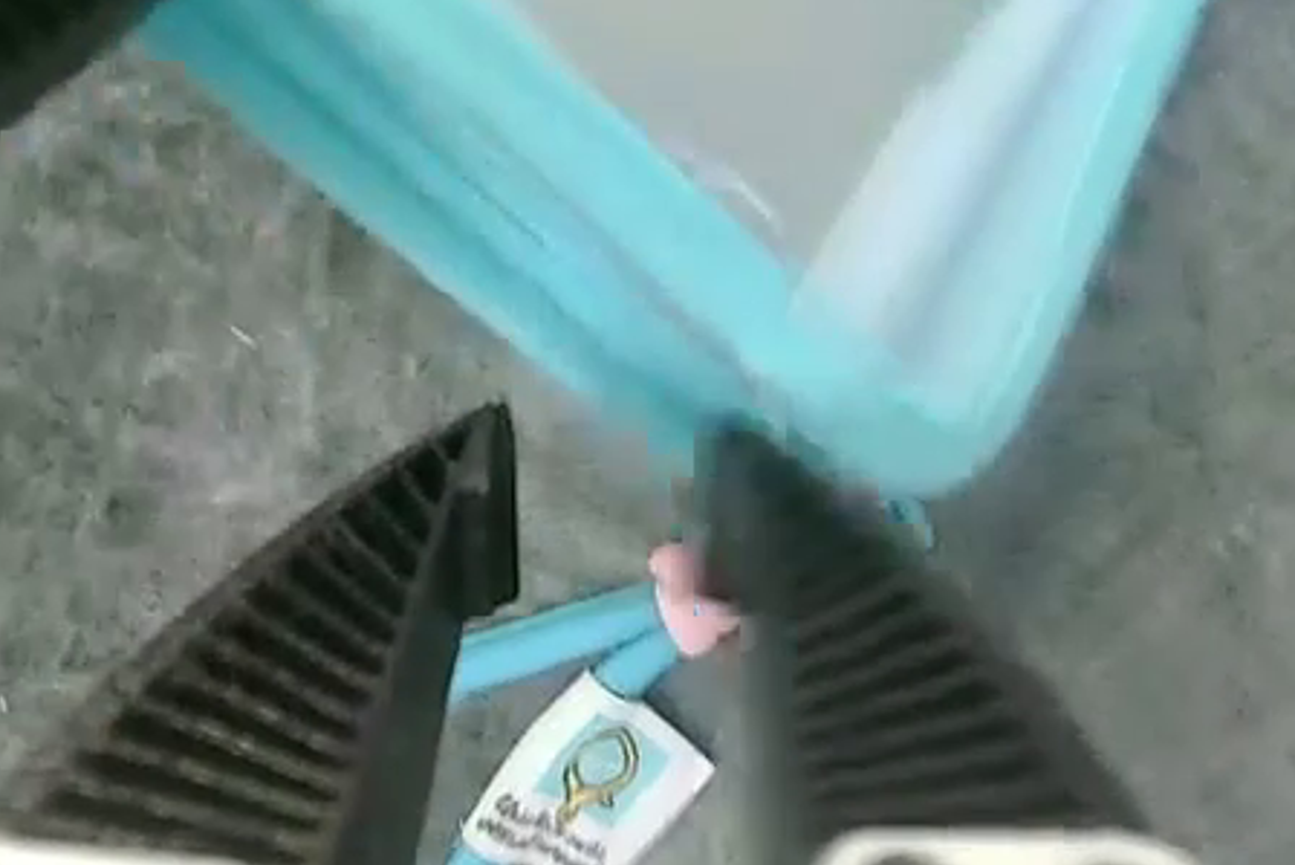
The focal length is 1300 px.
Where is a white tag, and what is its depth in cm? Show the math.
Position in the image: (605, 773)
Edges: (518, 741), (642, 850)
Apparent span = √((642 - 518)² + (850 - 741)²) = 165 px
Actual span ≈ 2.5 cm
Depth = focal length · actual span / apparent span = 1300 · 2.5 / 165 = 19.7 cm
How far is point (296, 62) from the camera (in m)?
0.169
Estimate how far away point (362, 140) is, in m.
0.174
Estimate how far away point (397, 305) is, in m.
0.205
